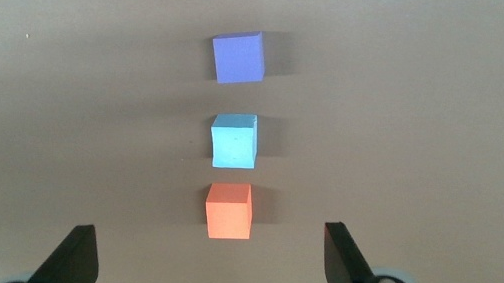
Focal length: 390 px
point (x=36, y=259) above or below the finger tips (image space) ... below
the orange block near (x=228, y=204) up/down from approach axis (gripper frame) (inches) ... down by 6
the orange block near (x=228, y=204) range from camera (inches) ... 22
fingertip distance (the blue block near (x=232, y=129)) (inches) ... 15
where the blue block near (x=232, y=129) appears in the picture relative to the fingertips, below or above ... above
